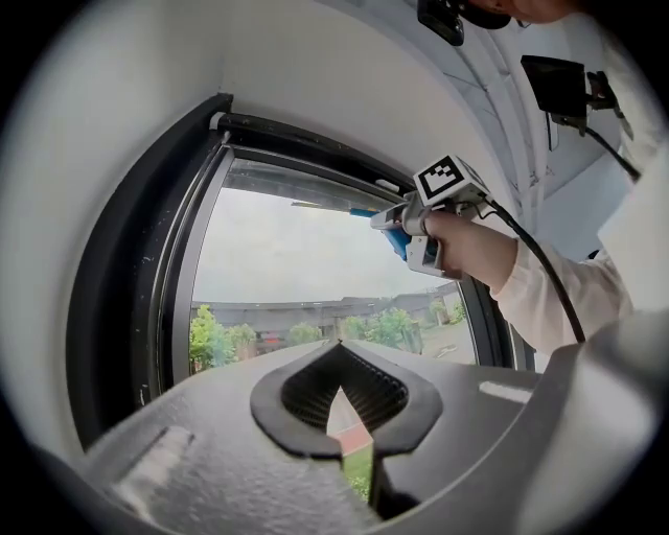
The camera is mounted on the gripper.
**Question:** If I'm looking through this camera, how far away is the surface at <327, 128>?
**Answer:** 34.6 cm or so.

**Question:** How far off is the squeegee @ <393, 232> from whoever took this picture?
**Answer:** Depth: 26.6 cm.

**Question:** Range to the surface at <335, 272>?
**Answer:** Roughly 32.3 cm.

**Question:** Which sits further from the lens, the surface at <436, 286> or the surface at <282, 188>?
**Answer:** The surface at <436, 286>, it's more distant.

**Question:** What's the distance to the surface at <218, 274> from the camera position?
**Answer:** The camera is 21.8 cm from the surface at <218, 274>.

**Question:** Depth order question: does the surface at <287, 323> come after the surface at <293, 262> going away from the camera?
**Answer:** no

